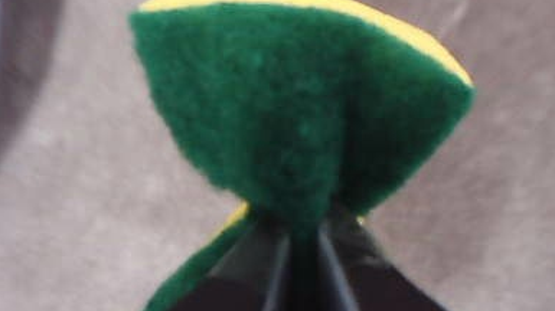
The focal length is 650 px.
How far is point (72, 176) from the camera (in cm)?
20.8
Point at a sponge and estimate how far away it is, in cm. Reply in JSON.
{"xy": [300, 95], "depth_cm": 13.3}
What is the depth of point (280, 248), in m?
0.107
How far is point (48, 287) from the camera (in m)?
0.206
